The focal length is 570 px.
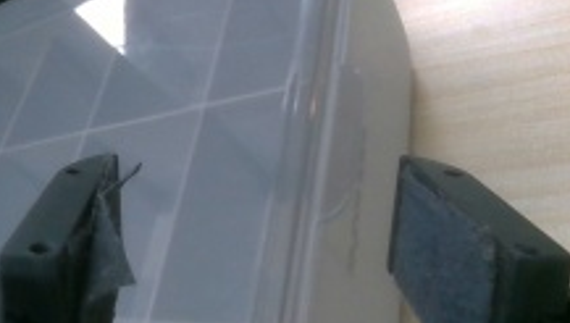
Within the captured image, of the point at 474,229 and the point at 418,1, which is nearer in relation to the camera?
the point at 474,229

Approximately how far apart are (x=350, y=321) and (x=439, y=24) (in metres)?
0.142

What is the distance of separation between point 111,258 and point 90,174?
0.048 feet

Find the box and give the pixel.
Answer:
(174, 106)

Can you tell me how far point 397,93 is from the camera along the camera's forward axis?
0.217 meters

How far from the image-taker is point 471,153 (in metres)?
0.215

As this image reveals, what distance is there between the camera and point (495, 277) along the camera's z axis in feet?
0.257

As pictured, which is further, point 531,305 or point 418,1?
point 418,1

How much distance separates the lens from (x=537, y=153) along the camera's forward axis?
0.669ft

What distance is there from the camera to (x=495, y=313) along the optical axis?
0.079m

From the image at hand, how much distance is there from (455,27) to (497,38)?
0.060 ft

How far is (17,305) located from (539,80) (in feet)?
0.650

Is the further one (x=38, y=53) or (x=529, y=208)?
(x=38, y=53)

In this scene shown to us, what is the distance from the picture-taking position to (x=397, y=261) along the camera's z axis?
10.6cm

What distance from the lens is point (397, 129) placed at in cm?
21.3

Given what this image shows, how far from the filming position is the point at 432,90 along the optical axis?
0.771 ft

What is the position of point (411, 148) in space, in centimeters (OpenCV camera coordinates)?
(4.7, -0.5, 22.7)

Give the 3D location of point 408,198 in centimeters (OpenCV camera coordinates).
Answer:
(2.0, 0.6, 9.9)
